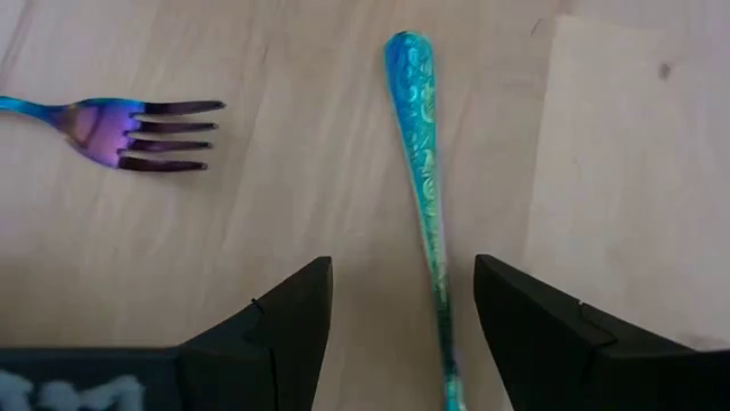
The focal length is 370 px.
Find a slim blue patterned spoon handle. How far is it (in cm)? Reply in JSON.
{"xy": [408, 56], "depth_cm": 12.1}
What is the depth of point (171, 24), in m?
0.132
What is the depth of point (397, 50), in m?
0.123
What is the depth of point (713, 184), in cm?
11.4
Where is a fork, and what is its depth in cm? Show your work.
Location: (97, 121)
Edge pixels: (110, 167), (112, 98)
Apparent size = sqrt((112 - 110)^2 + (167 - 98)^2) = 69 px
Actual size: about 2.4 cm
Distance from the camera = focal length * actual size / apparent size = 370 * 2.4 / 69 = 12.9 cm
